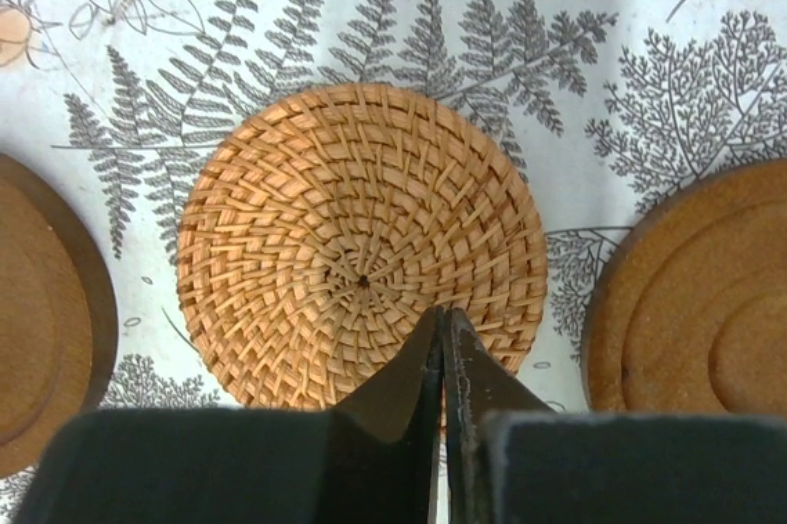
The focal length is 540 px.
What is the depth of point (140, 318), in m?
0.166
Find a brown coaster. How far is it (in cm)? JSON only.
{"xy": [739, 302], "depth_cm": 14.4}
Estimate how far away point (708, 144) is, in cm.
14.5
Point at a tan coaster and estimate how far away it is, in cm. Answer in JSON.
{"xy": [357, 206], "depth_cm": 15.0}
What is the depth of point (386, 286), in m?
0.153
